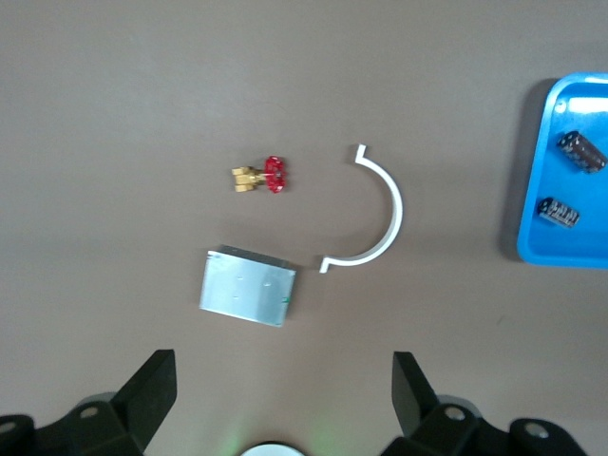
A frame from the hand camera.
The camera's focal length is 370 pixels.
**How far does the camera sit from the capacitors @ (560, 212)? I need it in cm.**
51.6 centimetres

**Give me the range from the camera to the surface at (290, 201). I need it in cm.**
56.0 centimetres

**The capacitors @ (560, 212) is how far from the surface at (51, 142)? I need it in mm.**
750 millimetres

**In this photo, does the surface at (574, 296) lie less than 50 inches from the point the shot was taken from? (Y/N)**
Y

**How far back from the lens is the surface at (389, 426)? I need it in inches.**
25.9 inches

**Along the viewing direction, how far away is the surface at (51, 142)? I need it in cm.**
54.9 centimetres

